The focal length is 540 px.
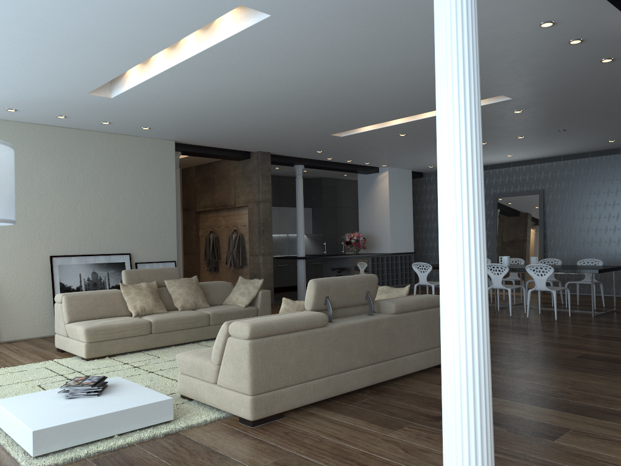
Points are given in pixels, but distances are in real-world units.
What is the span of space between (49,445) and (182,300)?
12.7 ft

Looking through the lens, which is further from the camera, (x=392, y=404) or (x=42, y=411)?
(x=392, y=404)

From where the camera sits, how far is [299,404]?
3.88 m

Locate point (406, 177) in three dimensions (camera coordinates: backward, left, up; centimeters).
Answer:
(-1335, -239, 138)

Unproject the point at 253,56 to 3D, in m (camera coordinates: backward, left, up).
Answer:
(-5.06, 0.54, 1.66)

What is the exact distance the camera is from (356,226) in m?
15.4

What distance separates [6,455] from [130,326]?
2894 mm

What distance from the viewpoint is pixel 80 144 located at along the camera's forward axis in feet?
26.1

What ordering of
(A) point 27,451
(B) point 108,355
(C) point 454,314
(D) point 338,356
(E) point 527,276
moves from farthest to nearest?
(E) point 527,276 > (B) point 108,355 > (D) point 338,356 > (A) point 27,451 > (C) point 454,314

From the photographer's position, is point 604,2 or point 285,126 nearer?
point 604,2

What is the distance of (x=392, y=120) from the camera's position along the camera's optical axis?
7.88 meters

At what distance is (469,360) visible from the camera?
6.36 feet

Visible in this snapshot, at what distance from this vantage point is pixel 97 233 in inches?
318

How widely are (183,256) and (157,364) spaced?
696 centimetres

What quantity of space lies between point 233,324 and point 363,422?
1.12 m

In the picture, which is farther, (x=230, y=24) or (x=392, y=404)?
(x=230, y=24)

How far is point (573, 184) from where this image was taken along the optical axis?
11.5 m

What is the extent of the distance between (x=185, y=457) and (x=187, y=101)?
4.57m

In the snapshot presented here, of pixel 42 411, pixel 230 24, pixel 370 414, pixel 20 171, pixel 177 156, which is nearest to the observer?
pixel 42 411

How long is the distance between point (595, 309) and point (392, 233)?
4.97 meters

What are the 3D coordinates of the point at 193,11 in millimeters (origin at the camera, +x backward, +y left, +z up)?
(-4055, 885, 1667)

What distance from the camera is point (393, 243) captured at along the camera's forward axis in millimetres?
12915

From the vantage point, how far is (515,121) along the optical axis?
816 cm
